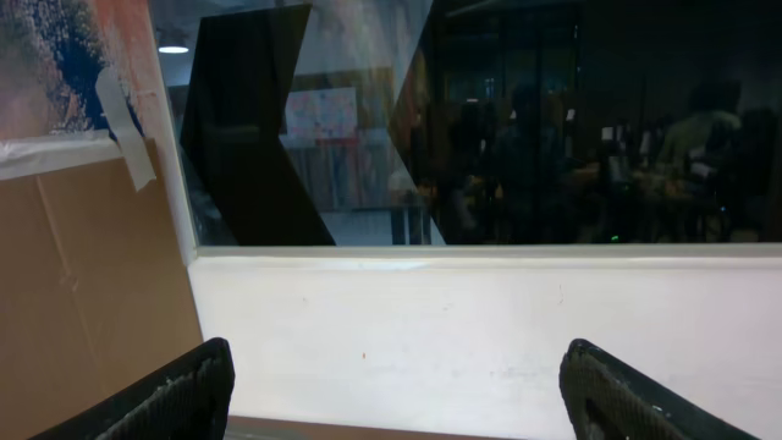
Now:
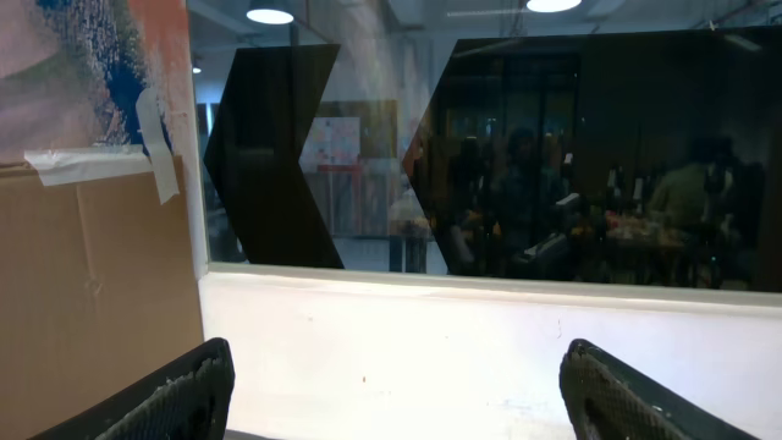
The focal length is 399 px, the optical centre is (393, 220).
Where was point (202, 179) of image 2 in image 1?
[180, 162]
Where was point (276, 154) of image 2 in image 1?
[261, 131]
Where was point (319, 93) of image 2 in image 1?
[295, 63]
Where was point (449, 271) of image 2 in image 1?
[445, 242]
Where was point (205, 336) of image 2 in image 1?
[201, 324]
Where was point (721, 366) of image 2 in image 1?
[730, 320]
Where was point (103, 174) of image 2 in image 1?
[67, 163]
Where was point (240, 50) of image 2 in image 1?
[204, 19]
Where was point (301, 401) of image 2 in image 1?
[304, 382]
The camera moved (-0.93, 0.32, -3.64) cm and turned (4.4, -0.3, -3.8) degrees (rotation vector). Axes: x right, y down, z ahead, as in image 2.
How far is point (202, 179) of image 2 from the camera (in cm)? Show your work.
Match in image 1: (180, 162)
Lens distortion: small
Corrected for the turn = (180, 162) rotated by (-4.4, 0.3, 3.8) degrees = (188, 179)
Parallax in x = 188 - 202 = -14 px
Pixels from centre = 188 - 393 = -205 px
Depth = (focal length · move right - pixels from centre · move ahead) / parallax = (399 · (-0.93) - (-205) · (-3.64)) / (-14) = (-371.07 - 746.2) / (-14) = -1117.27 / (-14) = 79.8 cm
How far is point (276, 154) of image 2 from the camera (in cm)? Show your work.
Match in image 1: (261, 131)
Lens distortion: small
Corrected for the turn = (261, 131) rotated by (-4.4, 0.3, 3.8) degrees = (270, 154)
Parallax in x = 270 - 276 = -6 px, too small to triangulate
Depth ≈ 78.3 cm
